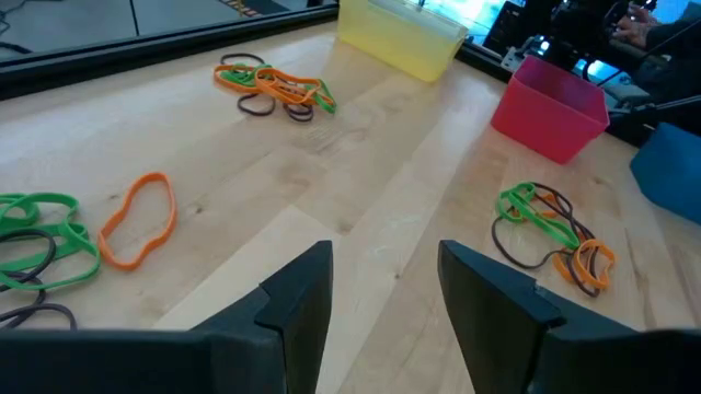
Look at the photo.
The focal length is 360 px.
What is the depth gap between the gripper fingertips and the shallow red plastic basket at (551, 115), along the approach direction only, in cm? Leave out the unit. 34.2
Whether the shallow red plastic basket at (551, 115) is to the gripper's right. yes
